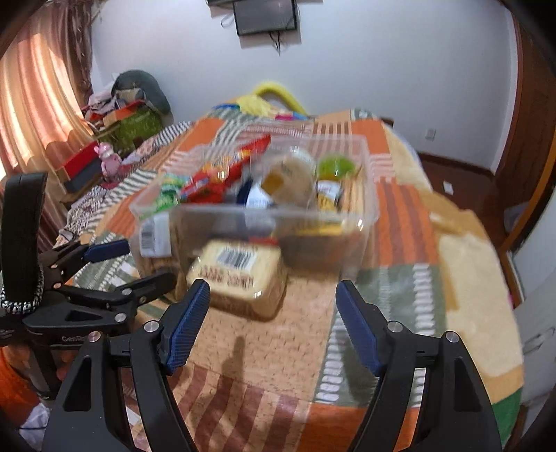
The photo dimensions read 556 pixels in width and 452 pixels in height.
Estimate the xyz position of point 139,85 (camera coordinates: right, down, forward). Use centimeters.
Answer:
(-102.2, -112.2, 112.9)

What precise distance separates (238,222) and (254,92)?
145.7 cm

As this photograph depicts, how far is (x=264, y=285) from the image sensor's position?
0.482ft

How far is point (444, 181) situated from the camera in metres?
1.16

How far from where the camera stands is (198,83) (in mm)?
1259

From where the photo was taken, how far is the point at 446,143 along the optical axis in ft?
3.88

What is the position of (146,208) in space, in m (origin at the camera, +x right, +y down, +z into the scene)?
(-0.131, -0.024, 0.197)

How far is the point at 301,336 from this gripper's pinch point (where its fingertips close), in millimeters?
50

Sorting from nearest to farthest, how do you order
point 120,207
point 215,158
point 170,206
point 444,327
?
1. point 444,327
2. point 170,206
3. point 215,158
4. point 120,207

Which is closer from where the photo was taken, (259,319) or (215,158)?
(259,319)

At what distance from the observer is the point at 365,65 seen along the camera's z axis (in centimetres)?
97.9

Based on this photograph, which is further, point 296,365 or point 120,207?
point 120,207

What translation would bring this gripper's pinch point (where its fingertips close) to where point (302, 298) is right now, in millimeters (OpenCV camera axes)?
(24, 19, 41)

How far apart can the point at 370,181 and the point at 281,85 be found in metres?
1.42

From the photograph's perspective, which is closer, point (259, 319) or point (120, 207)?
point (259, 319)

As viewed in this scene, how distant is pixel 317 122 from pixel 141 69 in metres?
1.66

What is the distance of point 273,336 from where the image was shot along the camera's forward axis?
0.15m

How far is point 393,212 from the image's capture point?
208mm

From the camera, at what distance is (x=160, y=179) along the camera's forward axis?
24.2 cm

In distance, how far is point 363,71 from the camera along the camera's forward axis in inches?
39.95

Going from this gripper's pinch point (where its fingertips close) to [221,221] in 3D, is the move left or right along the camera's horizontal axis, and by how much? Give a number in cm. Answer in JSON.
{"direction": "left", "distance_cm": 4.2}

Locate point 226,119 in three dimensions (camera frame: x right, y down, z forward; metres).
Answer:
(-0.157, -0.386, 0.658)

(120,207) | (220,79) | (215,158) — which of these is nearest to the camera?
(215,158)

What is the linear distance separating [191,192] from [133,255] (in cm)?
7.9

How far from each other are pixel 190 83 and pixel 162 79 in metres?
0.27

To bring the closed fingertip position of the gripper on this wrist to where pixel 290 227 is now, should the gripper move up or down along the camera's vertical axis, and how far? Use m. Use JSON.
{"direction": "up", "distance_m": 0.039}
